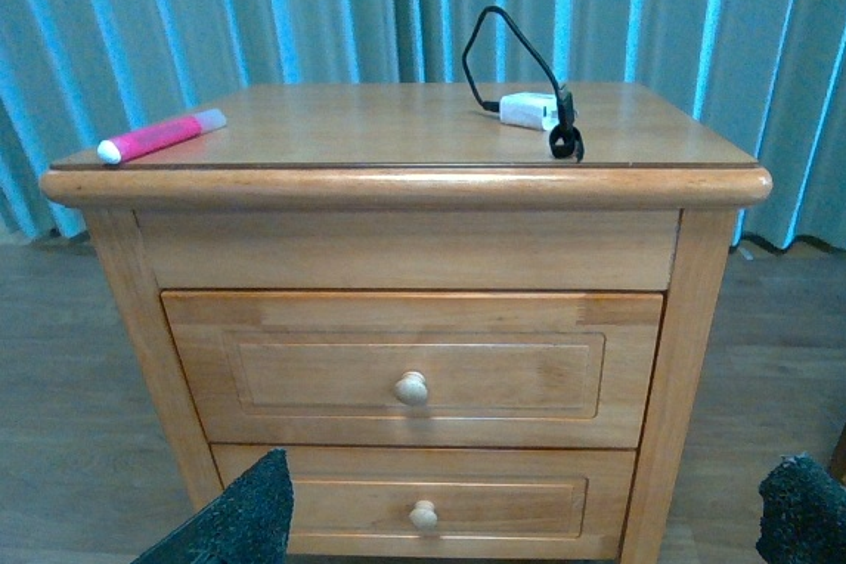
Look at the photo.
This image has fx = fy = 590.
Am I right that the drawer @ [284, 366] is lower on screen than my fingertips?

No.

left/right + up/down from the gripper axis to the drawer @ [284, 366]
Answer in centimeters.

15.8 cm left, 18.1 cm down.

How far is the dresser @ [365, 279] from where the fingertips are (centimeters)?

33.9 cm.

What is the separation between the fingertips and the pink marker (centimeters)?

41.4 cm.

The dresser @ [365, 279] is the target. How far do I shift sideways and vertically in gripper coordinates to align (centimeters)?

8.7 cm left, 10.5 cm down.

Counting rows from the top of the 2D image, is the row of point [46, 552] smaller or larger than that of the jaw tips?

Larger.

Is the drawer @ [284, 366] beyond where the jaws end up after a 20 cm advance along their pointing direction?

Yes.

